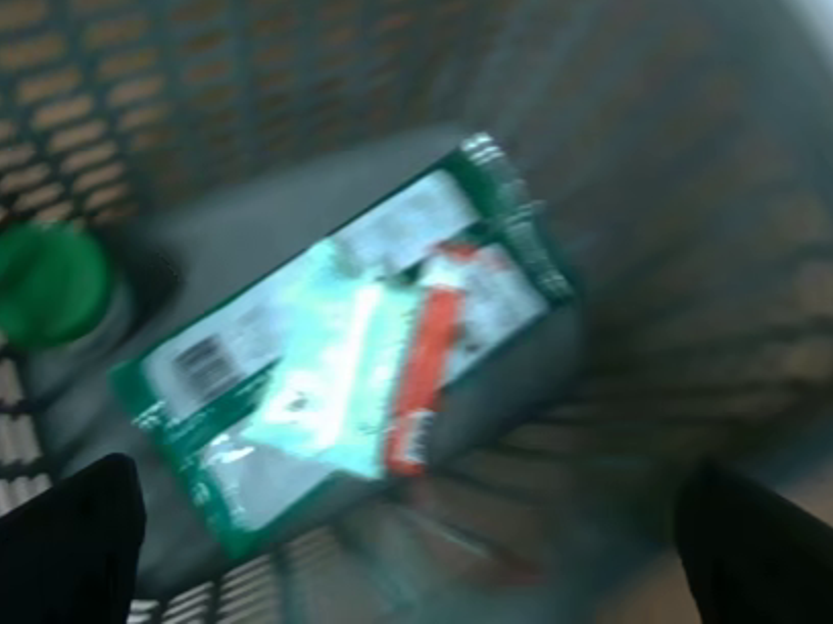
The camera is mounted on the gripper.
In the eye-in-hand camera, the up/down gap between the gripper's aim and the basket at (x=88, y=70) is 1.6 centimetres up.
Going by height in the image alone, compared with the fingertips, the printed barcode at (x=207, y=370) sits higher.
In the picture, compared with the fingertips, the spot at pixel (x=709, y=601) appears lower.
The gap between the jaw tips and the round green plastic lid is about 31.9 centimetres.
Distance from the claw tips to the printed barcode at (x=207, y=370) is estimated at 34.8 centimetres.
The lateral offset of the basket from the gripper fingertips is 14.5 centimetres to the left.
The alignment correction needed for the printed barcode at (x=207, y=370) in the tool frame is 12.4 centimetres to the left and 17.6 centimetres down.
